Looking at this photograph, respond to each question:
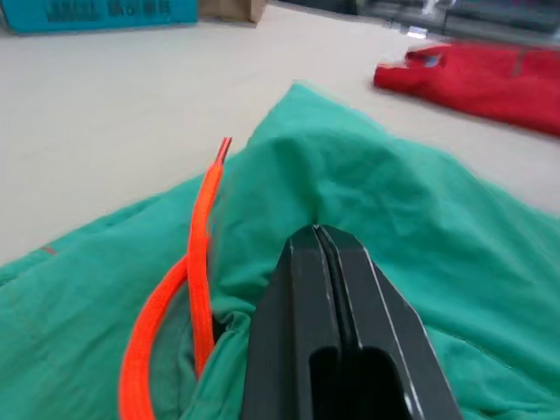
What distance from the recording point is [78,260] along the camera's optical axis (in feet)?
0.366

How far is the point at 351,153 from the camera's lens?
10.8 centimetres

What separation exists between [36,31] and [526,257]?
0.481 metres

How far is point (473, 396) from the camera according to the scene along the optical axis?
0.087 meters

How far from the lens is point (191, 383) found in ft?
0.262

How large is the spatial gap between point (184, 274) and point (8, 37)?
16.59 inches

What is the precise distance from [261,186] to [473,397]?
77mm

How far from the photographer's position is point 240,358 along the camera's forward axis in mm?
78

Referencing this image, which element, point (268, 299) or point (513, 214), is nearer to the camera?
point (268, 299)

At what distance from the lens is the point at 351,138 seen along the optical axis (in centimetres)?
10.9

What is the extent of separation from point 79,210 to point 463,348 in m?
0.153

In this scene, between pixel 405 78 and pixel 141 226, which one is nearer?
pixel 141 226

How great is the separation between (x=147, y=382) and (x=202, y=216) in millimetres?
43

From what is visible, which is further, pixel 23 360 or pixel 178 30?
pixel 178 30

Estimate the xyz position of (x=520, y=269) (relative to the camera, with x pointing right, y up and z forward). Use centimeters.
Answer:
(7.5, -1.9, 11.0)

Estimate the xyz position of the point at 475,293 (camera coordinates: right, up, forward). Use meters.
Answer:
(0.059, -0.025, 0.106)

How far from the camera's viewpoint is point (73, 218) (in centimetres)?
14.7

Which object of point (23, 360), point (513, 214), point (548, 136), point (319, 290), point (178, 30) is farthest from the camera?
point (178, 30)

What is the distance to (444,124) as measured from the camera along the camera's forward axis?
12.15 inches

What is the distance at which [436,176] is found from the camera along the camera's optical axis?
121mm

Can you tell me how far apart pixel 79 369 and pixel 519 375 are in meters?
0.115

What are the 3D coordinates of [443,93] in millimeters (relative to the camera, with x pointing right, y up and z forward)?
(156, 111, 335)

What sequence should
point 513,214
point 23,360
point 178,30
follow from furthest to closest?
point 178,30
point 513,214
point 23,360
